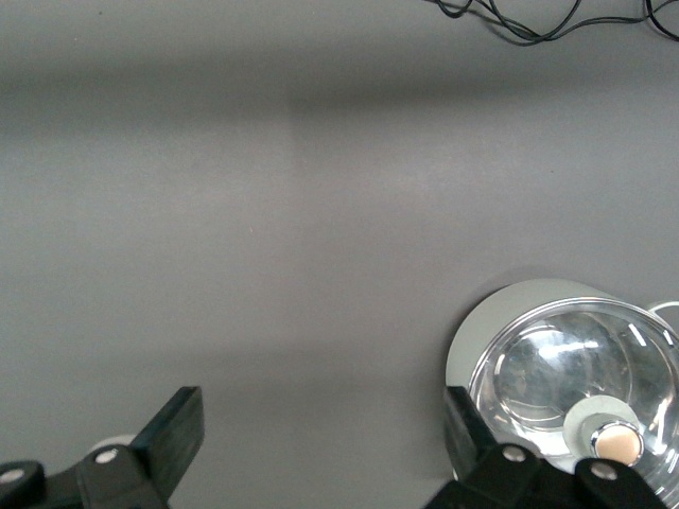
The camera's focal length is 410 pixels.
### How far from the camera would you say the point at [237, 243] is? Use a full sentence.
Seen from the camera, the point at [237, 243] lies at a depth of 22.5 inches.

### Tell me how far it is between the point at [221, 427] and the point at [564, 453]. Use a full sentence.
The real-world distance between the point at [221, 427] and the point at [564, 453] is approximately 18.2 inches.

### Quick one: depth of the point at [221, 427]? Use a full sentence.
The depth of the point at [221, 427] is 23.3 inches.

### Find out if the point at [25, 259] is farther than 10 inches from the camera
Yep

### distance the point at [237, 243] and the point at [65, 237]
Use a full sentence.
The real-world distance between the point at [237, 243] and the point at [65, 237] is approximately 10.1 inches.

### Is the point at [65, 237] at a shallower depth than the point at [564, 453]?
Nope

